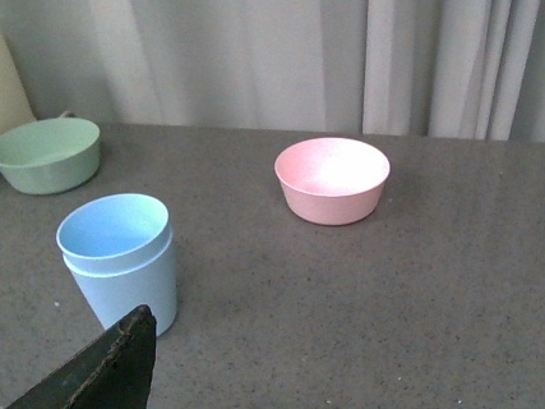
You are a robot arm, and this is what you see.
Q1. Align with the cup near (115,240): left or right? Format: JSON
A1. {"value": "left"}

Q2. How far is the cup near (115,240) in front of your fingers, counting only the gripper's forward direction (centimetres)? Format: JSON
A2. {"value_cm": 26.2}

